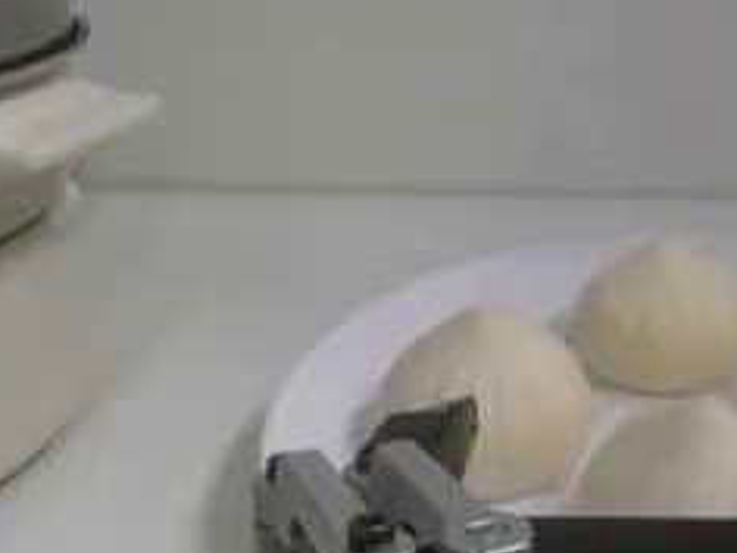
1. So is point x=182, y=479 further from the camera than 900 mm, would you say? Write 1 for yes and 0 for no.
0
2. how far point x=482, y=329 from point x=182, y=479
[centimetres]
Roughly 12.7 cm in a straight line.
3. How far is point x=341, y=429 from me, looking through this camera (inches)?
16.0 in or so.
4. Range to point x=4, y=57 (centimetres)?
That's 37.1 cm.
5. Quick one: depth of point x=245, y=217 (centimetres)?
Looks like 67.8 cm.
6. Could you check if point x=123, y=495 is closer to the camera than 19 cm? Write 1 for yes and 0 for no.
0
